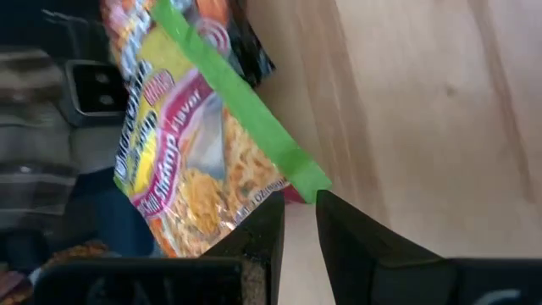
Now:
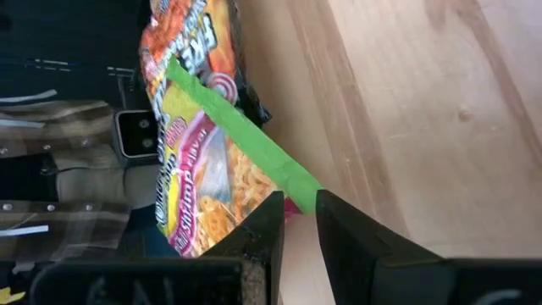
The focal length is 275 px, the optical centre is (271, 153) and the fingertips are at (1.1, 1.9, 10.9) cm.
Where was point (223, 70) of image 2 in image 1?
[213, 16]
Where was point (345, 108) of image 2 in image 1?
[333, 75]
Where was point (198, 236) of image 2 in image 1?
[175, 204]
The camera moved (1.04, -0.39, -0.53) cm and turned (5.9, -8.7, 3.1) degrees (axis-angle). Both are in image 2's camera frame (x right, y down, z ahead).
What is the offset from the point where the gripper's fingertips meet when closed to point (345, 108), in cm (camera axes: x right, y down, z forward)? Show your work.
Match in image 1: (333, 75)
Lens distortion: small
Without the rotation = (333, 75) rotated by (-5.9, 8.7, -3.1) degrees = (373, 98)
Shift in x = 373 - 345 = 28 px
Pixels from centre = 373 - 271 = 102 px
Depth = (focal length * move right - pixels from centre * move ahead) / shift = (275 * 1.04 - 102 * (-0.53)) / 28 = (286 - (-54.06)) / 28 = 340.06 / 28 = 12.1 cm
Right of the camera = (x - centre x) * depth / focal length = (345 - 271) * 12.1 / 275 = 3.3 cm
Down from the camera = (y - centre y) * depth / focal length = (108 - 153) * 12.1 / 275 = -2.0 cm
Offset = (right, down, depth) - fingertips = (3.3, -2.0, 12.1) - (1.1, 1.9, 10.9) = (2.2, -3.9, 1.2) cm
If I closed now, would that point be between the fingertips? no
